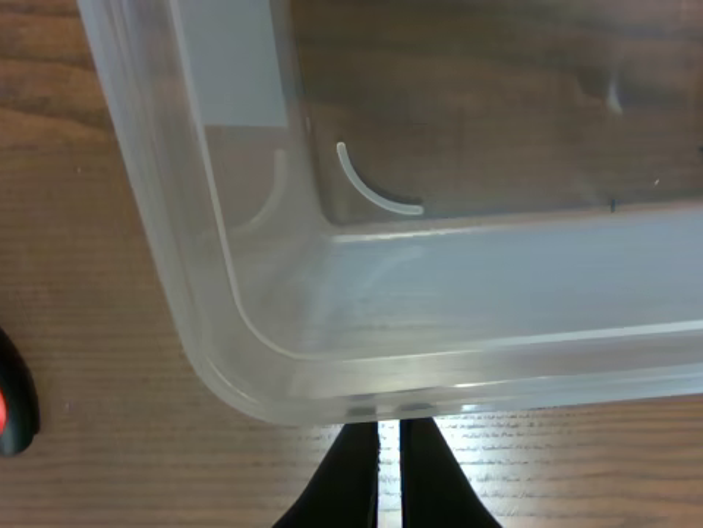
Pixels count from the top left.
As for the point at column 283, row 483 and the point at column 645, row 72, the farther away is the point at column 283, row 483.
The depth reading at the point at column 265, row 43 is 0.159 metres.
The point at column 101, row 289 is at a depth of 0.189 metres.
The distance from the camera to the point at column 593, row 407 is 0.192 metres.
